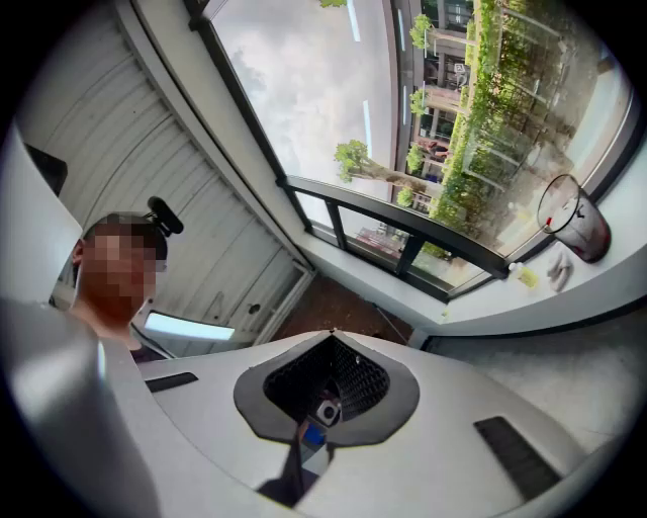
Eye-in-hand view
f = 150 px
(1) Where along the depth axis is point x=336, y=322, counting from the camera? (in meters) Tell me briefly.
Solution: From the lens, point x=336, y=322 is about 2.30 metres away.
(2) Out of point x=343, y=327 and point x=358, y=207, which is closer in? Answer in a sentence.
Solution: When point x=343, y=327 and point x=358, y=207 are compared by distance to the camera, the closer is point x=358, y=207.
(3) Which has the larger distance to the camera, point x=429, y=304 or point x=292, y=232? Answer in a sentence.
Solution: Of point x=429, y=304 and point x=292, y=232, the more remote from the camera is point x=292, y=232.
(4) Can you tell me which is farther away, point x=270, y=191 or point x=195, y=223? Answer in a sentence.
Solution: Measured from the camera, the farther of point x=270, y=191 and point x=195, y=223 is point x=270, y=191.
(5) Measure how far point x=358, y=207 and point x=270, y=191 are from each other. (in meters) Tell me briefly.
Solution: Point x=358, y=207 and point x=270, y=191 sit about 0.97 metres from each other.
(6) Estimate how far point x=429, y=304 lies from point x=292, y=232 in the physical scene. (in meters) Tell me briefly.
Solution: The distance from point x=292, y=232 to point x=429, y=304 is 1.78 metres.
